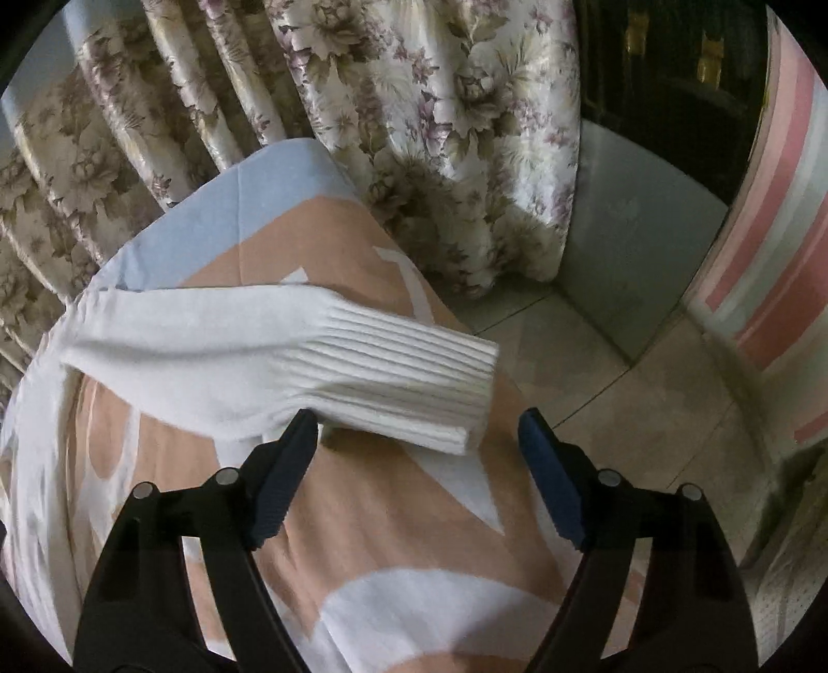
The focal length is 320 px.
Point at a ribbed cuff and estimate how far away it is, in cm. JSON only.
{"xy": [414, 378], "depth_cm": 12.5}
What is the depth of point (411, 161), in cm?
57.4
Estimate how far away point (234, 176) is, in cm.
31.4
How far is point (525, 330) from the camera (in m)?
0.79
